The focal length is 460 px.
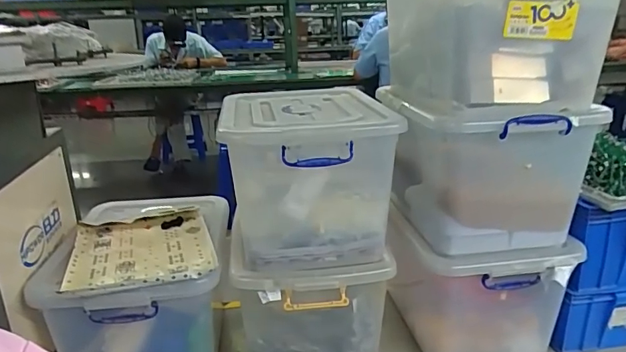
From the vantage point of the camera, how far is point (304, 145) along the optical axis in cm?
119.4

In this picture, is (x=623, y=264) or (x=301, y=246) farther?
(x=623, y=264)

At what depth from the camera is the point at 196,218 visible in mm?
1547

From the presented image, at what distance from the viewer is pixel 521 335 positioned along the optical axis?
142.0 centimetres

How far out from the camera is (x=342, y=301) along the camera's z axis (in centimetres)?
127.8

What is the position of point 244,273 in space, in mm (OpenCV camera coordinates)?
(-183, 263, 1237)

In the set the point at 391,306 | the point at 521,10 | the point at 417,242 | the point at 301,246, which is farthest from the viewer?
the point at 391,306

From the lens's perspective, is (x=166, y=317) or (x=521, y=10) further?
(x=166, y=317)

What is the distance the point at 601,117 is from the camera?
121.3 centimetres

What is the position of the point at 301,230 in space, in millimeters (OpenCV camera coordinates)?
(-32, 150, 1263)

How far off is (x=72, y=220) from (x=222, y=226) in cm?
49.0

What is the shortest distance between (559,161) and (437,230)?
0.365 m

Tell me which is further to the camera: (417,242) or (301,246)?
(417,242)

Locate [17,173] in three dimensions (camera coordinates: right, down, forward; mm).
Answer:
(-812, -8, 1271)

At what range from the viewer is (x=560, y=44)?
45.90 inches

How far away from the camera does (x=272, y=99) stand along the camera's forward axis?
62.71 inches

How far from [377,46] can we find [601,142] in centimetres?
154.2

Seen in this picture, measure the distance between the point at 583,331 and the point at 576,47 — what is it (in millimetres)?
926

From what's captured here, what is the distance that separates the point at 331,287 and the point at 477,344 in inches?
22.25

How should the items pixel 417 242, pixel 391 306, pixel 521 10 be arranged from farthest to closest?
pixel 391 306
pixel 417 242
pixel 521 10

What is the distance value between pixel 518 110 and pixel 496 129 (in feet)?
0.285

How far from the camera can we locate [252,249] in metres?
1.280

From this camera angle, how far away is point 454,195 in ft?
4.107
